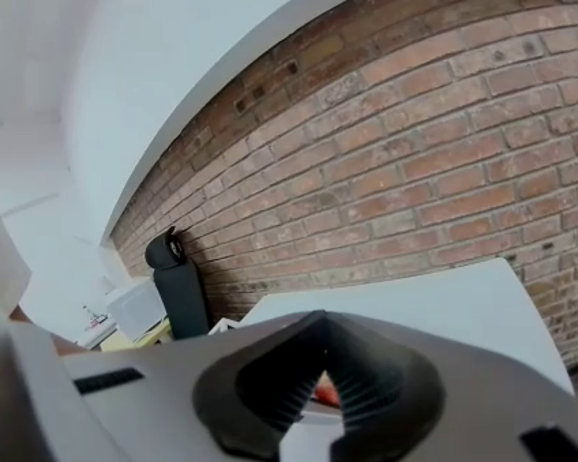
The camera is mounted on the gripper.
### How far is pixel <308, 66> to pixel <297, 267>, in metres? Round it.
Straight line: 0.57 m.

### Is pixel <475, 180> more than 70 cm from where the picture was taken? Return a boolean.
False

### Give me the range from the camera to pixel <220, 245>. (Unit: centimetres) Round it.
Somewhere near 84 cm.

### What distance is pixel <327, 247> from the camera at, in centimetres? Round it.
About 58 cm from the camera.

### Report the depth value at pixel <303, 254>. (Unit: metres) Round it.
Roughly 0.63 m from the viewpoint.

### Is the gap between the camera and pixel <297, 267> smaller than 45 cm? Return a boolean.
False

